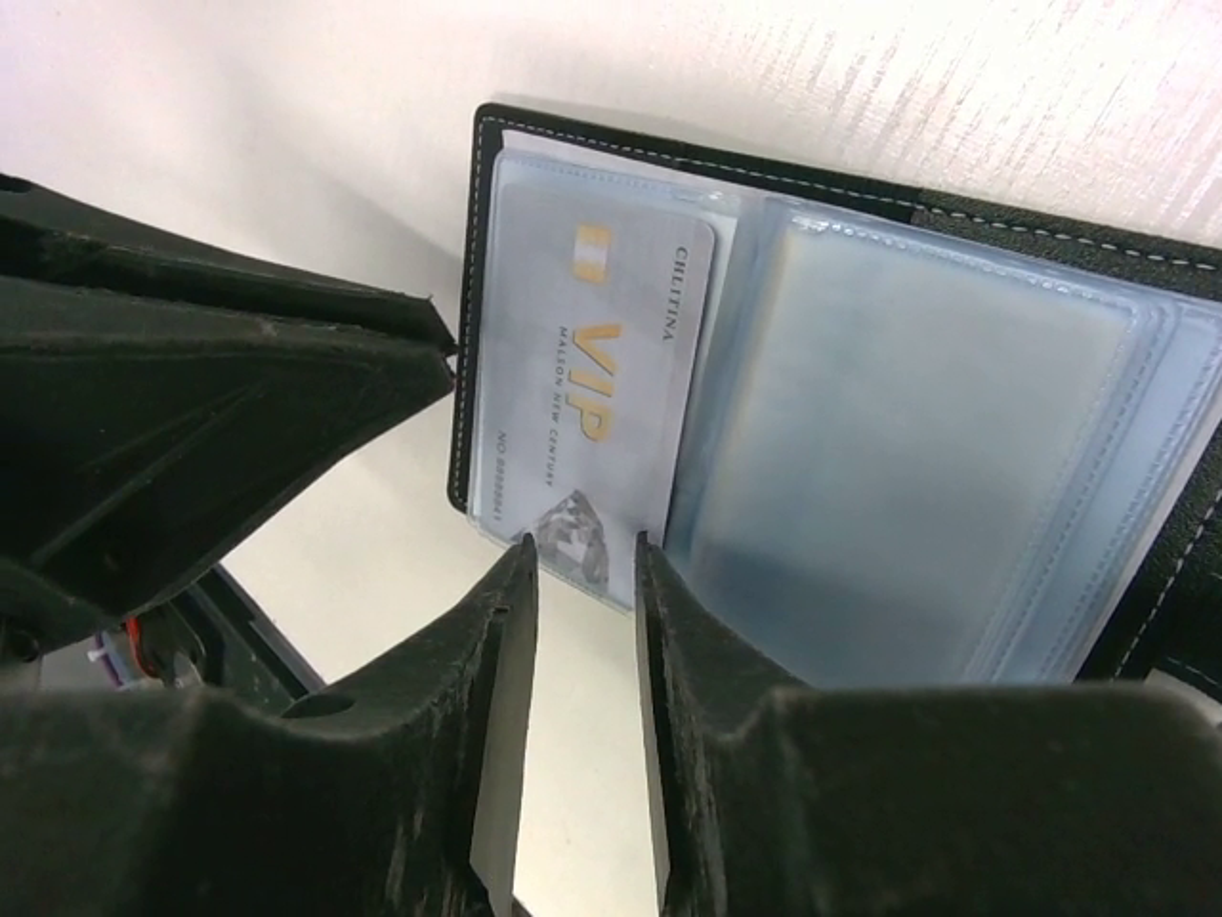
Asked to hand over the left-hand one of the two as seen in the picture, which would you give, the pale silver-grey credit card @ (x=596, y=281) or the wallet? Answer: the pale silver-grey credit card
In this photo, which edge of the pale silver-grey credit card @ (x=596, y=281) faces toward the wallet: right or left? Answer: right
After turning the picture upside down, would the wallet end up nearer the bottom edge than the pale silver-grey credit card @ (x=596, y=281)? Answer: no
